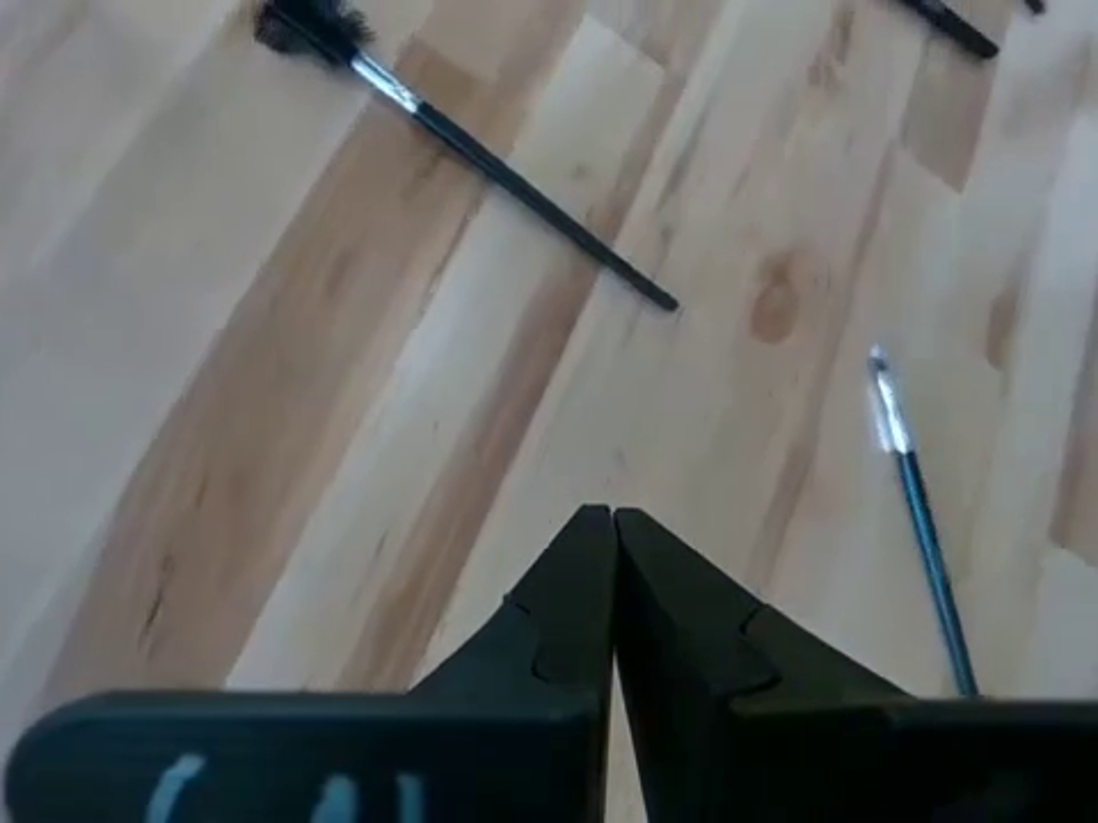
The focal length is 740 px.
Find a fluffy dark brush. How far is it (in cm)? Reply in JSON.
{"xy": [337, 37], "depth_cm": 21.6}
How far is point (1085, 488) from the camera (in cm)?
31.4
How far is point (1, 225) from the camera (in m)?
0.180
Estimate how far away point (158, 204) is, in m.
0.195
